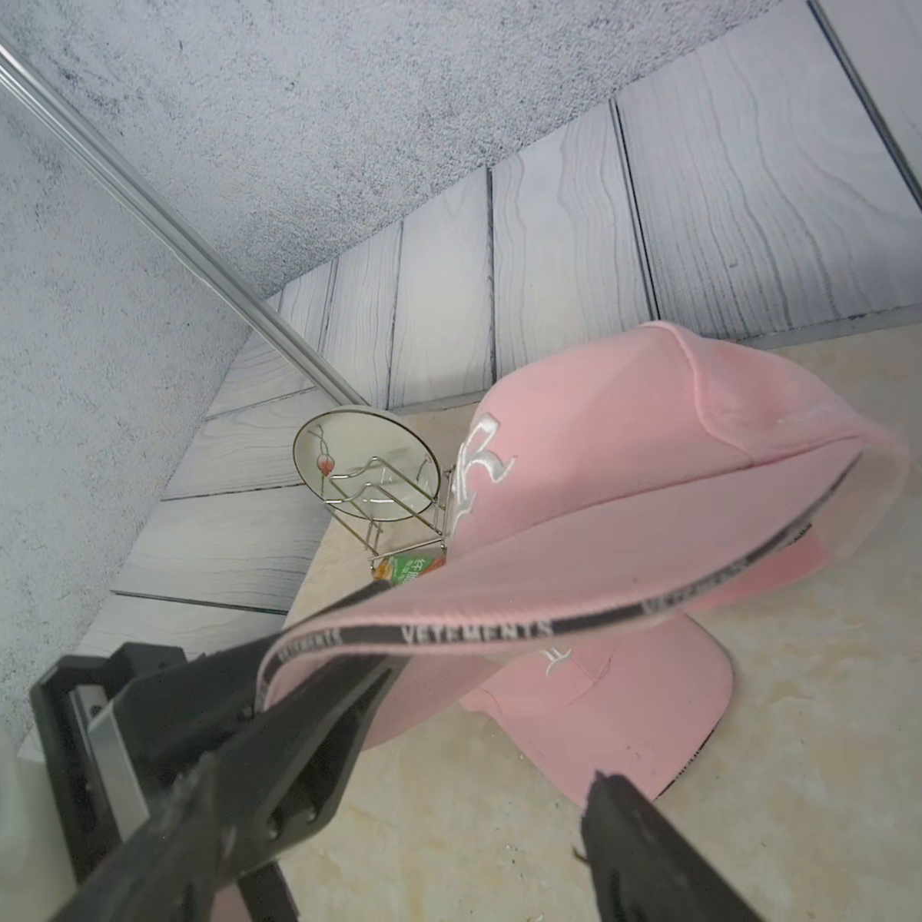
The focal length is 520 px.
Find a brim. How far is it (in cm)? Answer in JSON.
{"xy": [634, 727], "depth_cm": 38.4}
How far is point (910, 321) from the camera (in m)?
0.41
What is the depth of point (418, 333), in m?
0.70
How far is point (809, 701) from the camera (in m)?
0.33
